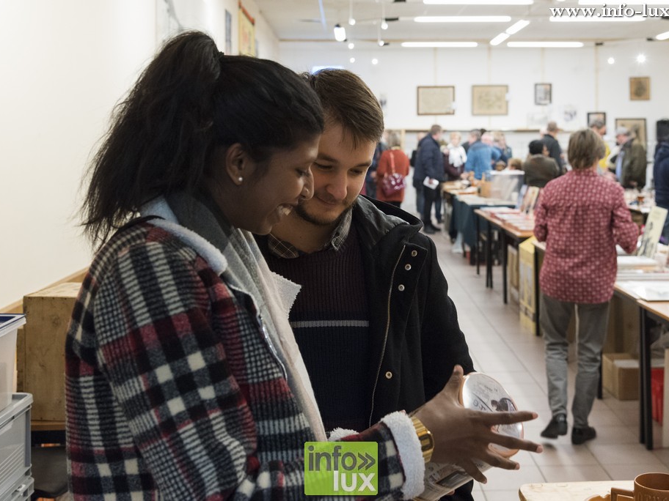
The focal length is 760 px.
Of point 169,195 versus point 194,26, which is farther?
point 194,26

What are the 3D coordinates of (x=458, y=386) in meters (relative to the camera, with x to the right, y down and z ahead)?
(0.17, 0.19, 1.05)

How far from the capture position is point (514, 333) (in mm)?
6756

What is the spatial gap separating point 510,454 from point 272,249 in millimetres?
681

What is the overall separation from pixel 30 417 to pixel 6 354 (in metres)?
0.37

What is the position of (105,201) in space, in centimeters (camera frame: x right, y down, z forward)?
(-30, -6, 99)

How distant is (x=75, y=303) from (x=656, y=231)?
512 centimetres

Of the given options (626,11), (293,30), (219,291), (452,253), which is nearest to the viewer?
(219,291)

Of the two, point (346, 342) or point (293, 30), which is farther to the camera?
point (293, 30)

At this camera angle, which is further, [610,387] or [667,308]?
[610,387]

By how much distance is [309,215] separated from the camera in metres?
1.52

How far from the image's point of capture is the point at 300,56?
17742 millimetres

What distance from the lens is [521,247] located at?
22.6ft

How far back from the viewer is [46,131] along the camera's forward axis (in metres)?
3.79

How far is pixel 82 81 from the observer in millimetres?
4415

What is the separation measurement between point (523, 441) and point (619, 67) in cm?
1844

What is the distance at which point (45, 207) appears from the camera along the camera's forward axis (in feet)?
12.3

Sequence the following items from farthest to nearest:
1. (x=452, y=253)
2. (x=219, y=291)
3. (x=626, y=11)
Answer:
(x=452, y=253) > (x=626, y=11) > (x=219, y=291)

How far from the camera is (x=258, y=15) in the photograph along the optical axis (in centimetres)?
1349

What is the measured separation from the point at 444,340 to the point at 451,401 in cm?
58

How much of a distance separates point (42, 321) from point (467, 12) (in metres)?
11.7

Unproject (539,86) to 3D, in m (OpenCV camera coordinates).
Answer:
(4.77, -3.82, 17.76)

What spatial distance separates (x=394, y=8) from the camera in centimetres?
1291
